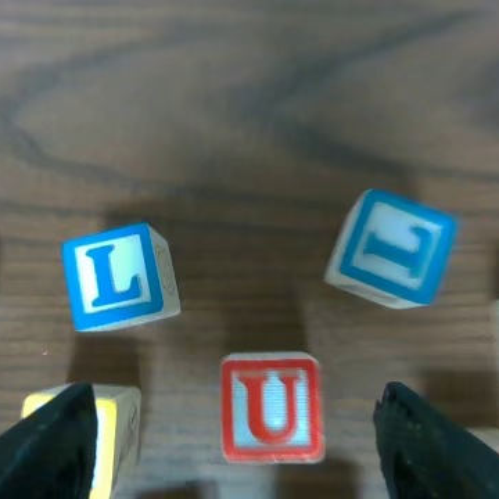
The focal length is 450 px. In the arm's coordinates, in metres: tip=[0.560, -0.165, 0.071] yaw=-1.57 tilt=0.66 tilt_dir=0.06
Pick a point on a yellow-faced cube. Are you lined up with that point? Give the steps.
Yellow-faced cube: pixel (117, 399)
Going straight down, the gripper lands at: (236, 389)
Error right in the image ≈ -0.038 m
Error up in the image ≈ -0.005 m
Image right, in the arm's axes = (cos(yaw), sin(yaw)) = (cos(-1.57), sin(-1.57)) = (0.001, -1.000)
Image up, in the arm's axes = (-sin(yaw), cos(yaw)) = (1.000, 0.001)
Move = error right × image right + error up × image up = -0.038 × (0.001, -1.000) + (-0.005) × (1.000, 0.001) = (-0.005, 0.038) m
New position = tip + move = (0.560, -0.165) + (-0.005, 0.038) = (0.555, -0.127) m
Distance to move = √((-0.005)² + 0.038²) = 0.038 m
Lined up (within 0.02 m)? 0.038 ≥ 0.02, so no
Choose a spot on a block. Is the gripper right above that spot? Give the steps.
Block: pixel (388, 258)
Going straight down, the gripper lands at: (236, 389)
Error right in the image ≈ 0.048 m
Error up in the image ≈ 0.040 m
Image right, in the arm's axes = (cos(yaw), sin(yaw)) = (cos(-1.57), sin(-1.57)) = (0.001, -1.000)
Image up, in the arm's axes = (-sin(yaw), cos(yaw)) = (1.000, 0.001)
Move = error right × image right + error up × image up = 0.048 × (0.001, -1.000) + 0.040 × (1.000, 0.001) = (0.040, -0.048) m
New position = tip + move = (0.560, -0.165) + (0.040, -0.048) = (0.600, -0.213) m
Distance to move = √(0.040² + (-0.048)²) = 0.062 m
Lined up (within 0.02 m)? 0.062 ≥ 0.02, so no
